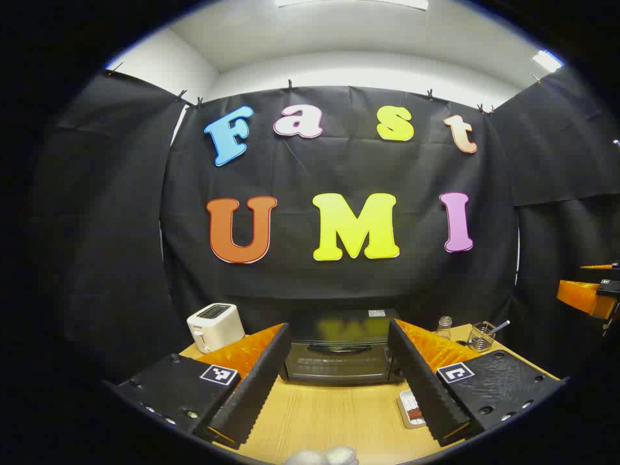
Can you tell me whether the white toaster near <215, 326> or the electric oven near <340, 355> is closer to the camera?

The electric oven.

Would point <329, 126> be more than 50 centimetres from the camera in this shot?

Yes.

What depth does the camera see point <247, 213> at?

Roughly 81 centimetres.

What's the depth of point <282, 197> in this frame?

Roughly 81 centimetres.

